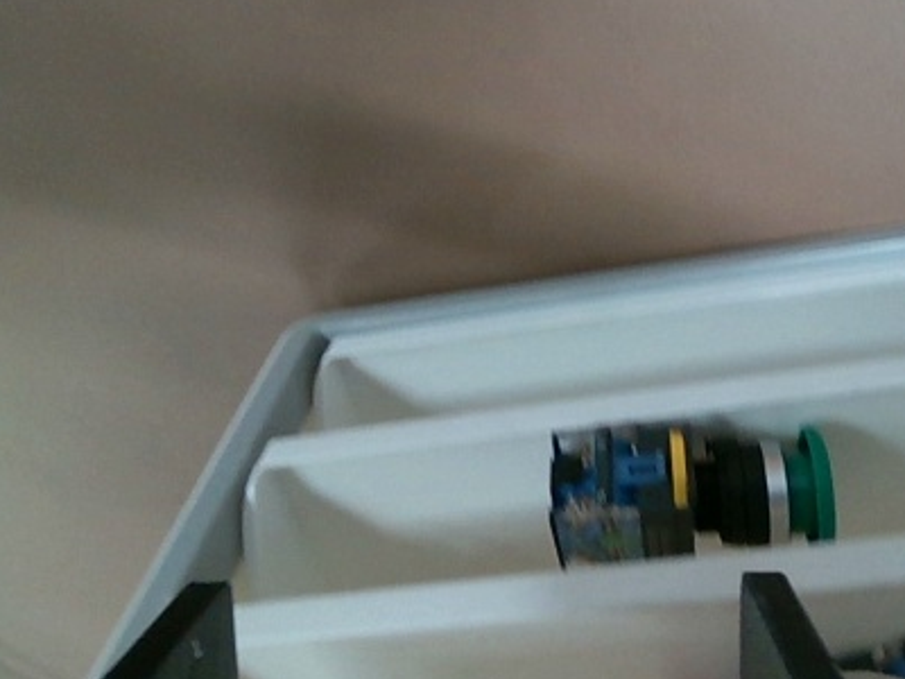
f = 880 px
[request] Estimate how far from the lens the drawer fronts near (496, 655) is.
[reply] 8.1 inches
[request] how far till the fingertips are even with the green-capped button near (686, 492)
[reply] 2.6 inches
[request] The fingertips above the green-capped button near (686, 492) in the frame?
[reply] no
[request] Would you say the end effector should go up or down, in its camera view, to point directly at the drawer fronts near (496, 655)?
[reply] down
